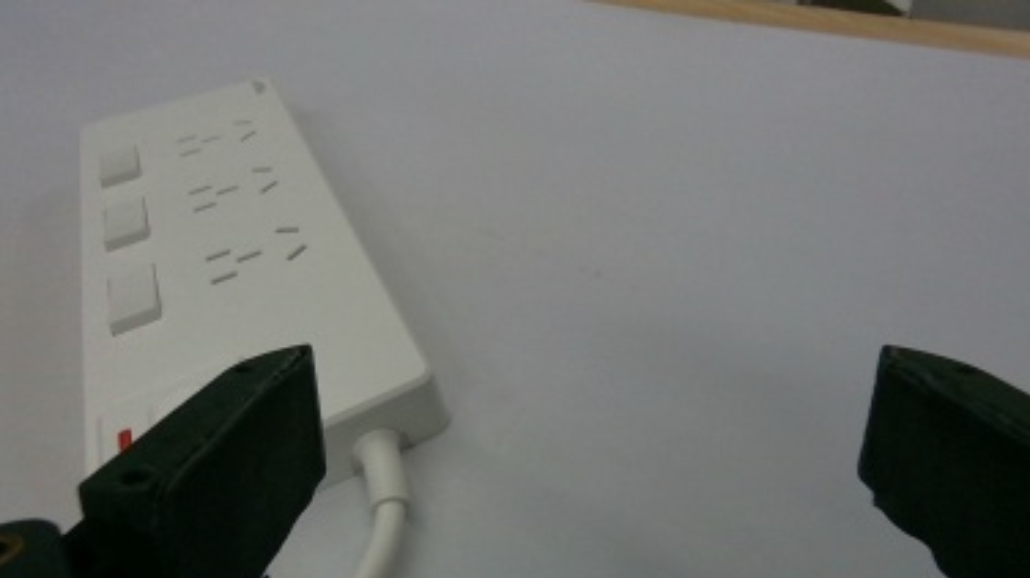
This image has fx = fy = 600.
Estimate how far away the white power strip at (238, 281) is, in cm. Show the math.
Physical size ≈ 9.6 cm
Edges: (82, 285), (375, 278)
Size in the image = √((375 - 82)² + (285 - 278)²) = 293 px
Depth = focal length × physical size / size in the image = 600 × 9.6 / 293 = 19.7 cm
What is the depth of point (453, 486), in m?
0.16
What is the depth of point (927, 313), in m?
0.19
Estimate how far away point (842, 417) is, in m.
0.17
